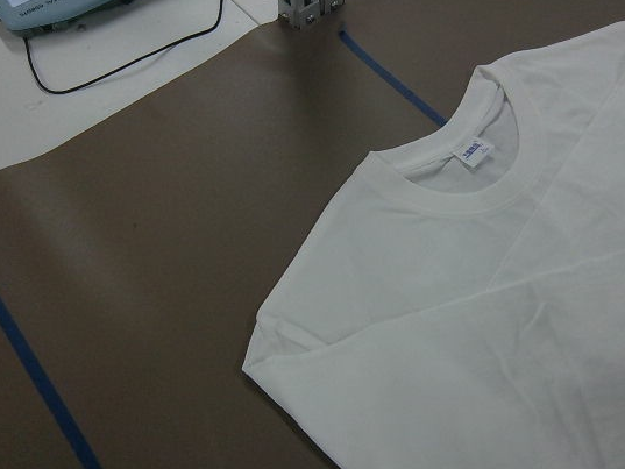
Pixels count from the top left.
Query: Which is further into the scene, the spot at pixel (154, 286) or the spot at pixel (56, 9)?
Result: the spot at pixel (56, 9)
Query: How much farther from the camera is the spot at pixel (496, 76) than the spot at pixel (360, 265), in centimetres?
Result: 8.7 cm
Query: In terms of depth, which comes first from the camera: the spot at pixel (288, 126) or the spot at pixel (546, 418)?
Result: the spot at pixel (546, 418)
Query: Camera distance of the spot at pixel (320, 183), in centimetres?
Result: 47.6 cm
